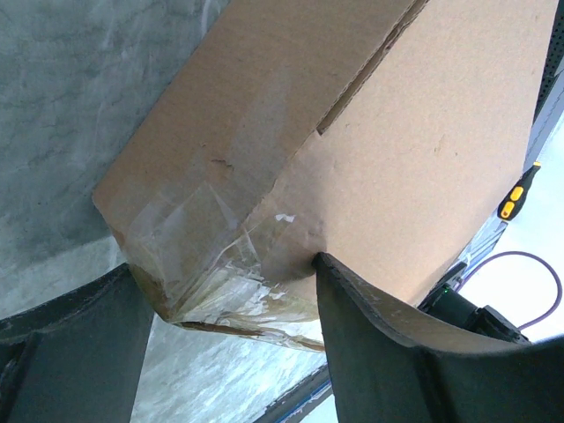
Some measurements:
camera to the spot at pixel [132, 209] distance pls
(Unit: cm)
about 11.6cm
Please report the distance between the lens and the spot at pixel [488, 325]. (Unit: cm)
about 58.1cm
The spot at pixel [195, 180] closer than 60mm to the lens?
no
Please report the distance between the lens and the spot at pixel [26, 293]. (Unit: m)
about 0.136m
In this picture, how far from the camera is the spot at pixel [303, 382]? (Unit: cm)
about 44.1cm
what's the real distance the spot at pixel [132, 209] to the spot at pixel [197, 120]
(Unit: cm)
about 3.4cm
